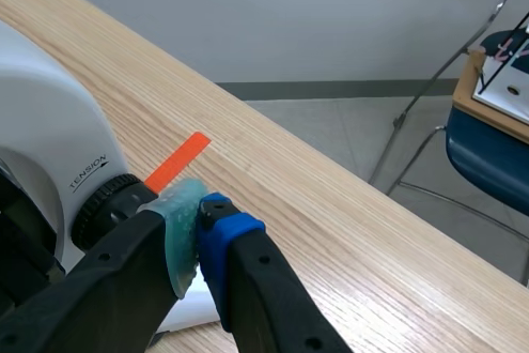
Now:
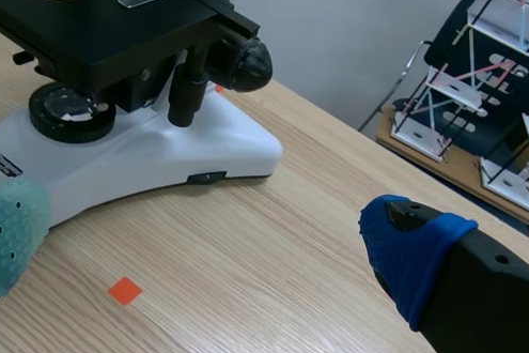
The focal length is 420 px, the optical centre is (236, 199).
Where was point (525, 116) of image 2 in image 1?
out of view
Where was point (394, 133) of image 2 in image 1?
[479, 93]
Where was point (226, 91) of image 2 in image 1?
[198, 159]
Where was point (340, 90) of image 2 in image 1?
[416, 24]
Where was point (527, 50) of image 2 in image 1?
out of view
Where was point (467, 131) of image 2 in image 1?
out of view
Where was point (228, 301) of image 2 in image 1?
out of view
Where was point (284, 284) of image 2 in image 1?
out of view
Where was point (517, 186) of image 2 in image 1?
out of view
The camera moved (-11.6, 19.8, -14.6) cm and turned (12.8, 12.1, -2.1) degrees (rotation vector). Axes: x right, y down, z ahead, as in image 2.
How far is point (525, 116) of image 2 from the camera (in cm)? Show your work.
In image 1: out of view, so can't triangulate
Estimated depth ≈ 119.2 cm
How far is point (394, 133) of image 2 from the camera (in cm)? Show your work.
In image 1: (479, 93)
Lens distortion: small
With the camera's turn undone = (479, 93) rotated by (-12.8, -12.1, 2.1) degrees = (369, 201)
Disparity in y = 201 - 133 = 68 px
Pixels from centre = 201 - 199 = 2 px
Depth = (focal length * move down - pixels from centre * move ahead) / disparity = (420 * 19.8 - 2 * (-14.6)) / 68 = (8316 - (-29.2)) / 68 = 8345.2 / 68 = 122.7 cm
